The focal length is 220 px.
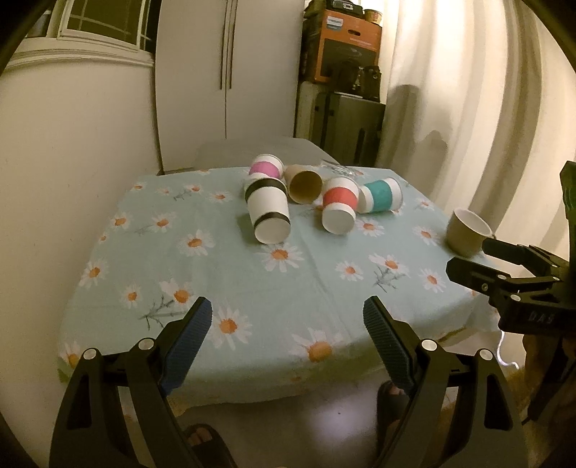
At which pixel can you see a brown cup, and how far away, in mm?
(305, 185), 440 mm

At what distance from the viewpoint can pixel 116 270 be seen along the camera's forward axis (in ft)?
0.86

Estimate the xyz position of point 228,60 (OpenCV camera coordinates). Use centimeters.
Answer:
(-39.9, -118.3, 106.5)

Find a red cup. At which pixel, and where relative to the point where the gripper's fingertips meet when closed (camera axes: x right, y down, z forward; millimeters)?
(339, 206), offset (78, -90, 211)

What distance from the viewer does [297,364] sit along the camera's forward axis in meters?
0.21

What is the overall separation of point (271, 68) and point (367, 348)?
1.62 m

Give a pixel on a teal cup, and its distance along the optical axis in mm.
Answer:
[381,194], 399 mm

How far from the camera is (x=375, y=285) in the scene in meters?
0.29

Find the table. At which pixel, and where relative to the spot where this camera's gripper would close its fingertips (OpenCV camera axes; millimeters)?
(323, 296), offset (43, 34, 140)

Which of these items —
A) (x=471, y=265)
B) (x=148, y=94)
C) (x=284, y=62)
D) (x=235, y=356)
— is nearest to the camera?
(x=471, y=265)

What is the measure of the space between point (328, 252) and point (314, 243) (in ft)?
0.09

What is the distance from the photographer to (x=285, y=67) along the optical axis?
1.19 meters

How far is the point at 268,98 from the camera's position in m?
1.31

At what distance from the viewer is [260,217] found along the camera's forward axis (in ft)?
1.01

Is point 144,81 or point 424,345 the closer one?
point 424,345

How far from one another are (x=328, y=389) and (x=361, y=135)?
4.025 feet

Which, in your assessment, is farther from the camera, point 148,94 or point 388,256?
point 148,94

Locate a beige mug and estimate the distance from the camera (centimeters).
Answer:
(466, 234), 31.9 centimeters

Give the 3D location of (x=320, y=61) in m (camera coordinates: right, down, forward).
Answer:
(0.186, -1.067, 0.997)

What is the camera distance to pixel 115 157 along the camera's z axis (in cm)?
75.7

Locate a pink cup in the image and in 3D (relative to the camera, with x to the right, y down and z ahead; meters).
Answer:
(266, 169), at (-0.045, -0.142, 0.422)

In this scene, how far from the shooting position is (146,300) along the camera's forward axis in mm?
234

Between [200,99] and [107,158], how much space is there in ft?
2.63
